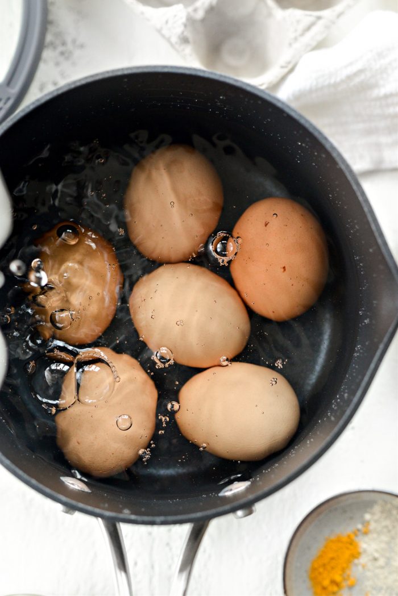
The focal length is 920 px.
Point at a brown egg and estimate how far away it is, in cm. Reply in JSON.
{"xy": [107, 414], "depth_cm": 41.3}
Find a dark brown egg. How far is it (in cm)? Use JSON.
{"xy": [76, 283], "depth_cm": 41.8}
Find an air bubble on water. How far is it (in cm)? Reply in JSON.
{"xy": [94, 376], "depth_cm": 41.9}
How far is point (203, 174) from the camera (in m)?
0.42
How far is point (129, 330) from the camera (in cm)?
42.4
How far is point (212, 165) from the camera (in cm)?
42.7
